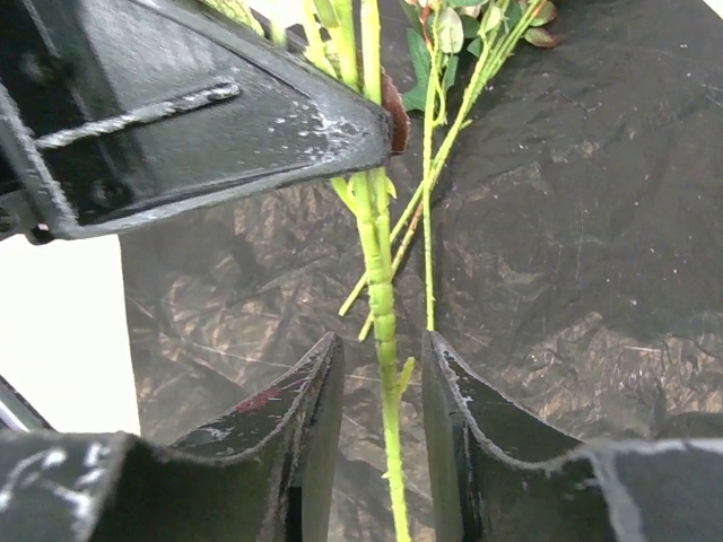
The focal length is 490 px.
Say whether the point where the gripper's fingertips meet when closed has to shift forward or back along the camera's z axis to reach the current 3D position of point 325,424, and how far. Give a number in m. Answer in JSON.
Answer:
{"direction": "back", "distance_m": 0.040}

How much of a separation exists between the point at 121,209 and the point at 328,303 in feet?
0.929

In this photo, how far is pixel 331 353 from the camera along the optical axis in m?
0.123

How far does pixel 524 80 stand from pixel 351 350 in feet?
0.872

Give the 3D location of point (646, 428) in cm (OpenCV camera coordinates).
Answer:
(17.9, 9.9, 29.2)

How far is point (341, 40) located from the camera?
0.339 feet

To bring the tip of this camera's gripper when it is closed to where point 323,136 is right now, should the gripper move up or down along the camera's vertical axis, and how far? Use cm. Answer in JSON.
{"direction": "up", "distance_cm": 4.9}

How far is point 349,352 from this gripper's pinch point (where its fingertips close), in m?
0.235

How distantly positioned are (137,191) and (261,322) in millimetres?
302

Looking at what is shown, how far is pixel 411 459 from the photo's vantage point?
0.339 metres

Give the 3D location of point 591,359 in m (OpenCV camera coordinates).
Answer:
(0.154, 0.059, 0.315)

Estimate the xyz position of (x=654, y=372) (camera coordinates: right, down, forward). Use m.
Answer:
(0.188, 0.065, 0.298)

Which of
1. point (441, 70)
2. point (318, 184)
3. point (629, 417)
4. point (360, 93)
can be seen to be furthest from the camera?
point (318, 184)

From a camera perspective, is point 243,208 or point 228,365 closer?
point 228,365

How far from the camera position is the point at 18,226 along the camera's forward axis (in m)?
0.117

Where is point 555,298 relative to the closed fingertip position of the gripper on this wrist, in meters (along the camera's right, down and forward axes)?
(0.131, -0.002, 0.188)

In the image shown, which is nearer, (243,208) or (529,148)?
(529,148)

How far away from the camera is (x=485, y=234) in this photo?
371 millimetres

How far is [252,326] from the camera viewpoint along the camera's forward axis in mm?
411

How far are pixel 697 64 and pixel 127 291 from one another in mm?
517

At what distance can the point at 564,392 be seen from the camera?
316 millimetres

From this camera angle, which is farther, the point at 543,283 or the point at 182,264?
the point at 182,264

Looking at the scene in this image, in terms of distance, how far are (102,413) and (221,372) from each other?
0.385 feet

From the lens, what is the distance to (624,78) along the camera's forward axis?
37.4 cm

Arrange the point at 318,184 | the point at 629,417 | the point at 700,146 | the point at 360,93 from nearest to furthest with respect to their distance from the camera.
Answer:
1. the point at 360,93
2. the point at 629,417
3. the point at 700,146
4. the point at 318,184

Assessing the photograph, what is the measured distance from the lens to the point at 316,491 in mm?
99

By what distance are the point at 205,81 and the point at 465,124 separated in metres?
0.330
